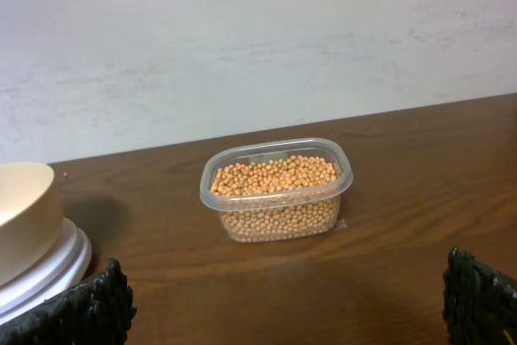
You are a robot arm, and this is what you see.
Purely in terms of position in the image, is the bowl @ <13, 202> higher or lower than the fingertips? higher
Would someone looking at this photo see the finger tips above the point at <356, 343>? yes
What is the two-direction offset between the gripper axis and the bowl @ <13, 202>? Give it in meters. left by 0.309; down by 0.109
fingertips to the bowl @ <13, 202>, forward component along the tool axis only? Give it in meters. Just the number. 0.246
